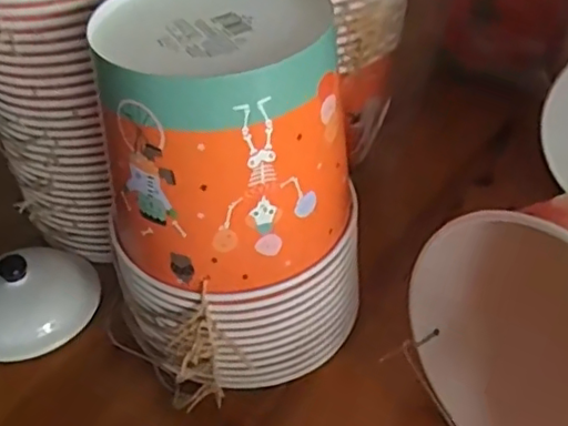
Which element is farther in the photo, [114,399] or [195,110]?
[114,399]

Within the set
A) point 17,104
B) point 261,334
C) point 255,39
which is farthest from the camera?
point 17,104

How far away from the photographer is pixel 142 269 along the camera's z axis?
40.2 centimetres

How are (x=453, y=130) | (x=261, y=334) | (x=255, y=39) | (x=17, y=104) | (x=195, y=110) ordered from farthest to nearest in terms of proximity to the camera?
(x=453, y=130) > (x=17, y=104) > (x=261, y=334) > (x=255, y=39) > (x=195, y=110)

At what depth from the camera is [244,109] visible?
32.7 cm

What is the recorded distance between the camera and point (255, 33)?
0.37 meters

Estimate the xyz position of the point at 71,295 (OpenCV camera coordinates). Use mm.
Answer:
(-159, 62, 498)

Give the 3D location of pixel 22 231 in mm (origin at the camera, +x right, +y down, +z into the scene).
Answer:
(-216, 15, 549)

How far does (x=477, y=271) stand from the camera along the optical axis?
1.339 ft

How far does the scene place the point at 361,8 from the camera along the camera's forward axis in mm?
474

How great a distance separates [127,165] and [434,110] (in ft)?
1.41

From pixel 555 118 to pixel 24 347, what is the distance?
426 millimetres

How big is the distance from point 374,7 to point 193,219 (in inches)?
8.42

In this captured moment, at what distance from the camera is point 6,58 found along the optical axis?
43.0 centimetres

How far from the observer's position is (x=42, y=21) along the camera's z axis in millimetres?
419

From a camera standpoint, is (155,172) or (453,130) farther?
(453,130)

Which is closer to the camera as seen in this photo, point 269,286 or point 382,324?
point 269,286

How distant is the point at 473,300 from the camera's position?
0.41 meters

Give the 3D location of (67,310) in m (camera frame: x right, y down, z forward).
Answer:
(-0.161, 0.072, 0.493)

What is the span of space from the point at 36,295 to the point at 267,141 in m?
0.25

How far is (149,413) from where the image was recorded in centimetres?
44.0

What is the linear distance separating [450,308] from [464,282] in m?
0.02

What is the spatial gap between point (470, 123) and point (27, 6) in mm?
440
